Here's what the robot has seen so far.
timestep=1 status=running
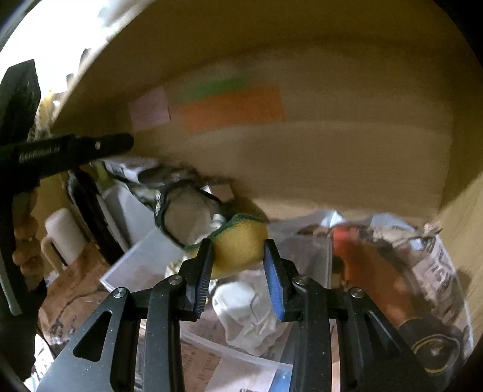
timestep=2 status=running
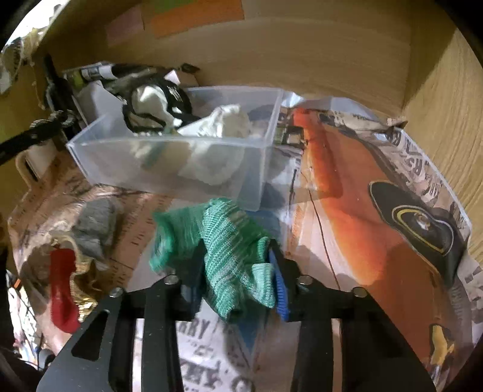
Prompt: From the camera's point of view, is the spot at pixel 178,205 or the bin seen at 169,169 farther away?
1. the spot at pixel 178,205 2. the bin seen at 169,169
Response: 1.

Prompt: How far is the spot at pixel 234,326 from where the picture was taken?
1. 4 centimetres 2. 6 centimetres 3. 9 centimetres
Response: 3.

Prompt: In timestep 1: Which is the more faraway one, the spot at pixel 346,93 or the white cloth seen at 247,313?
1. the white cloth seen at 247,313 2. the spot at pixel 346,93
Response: 2.

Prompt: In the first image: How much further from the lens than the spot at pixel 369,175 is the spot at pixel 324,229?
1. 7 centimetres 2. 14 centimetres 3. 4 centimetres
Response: 1.

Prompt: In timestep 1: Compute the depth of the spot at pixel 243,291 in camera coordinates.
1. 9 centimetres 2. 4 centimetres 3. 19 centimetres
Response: 3.

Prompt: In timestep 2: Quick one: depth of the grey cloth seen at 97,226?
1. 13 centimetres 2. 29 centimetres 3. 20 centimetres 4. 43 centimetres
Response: 1.

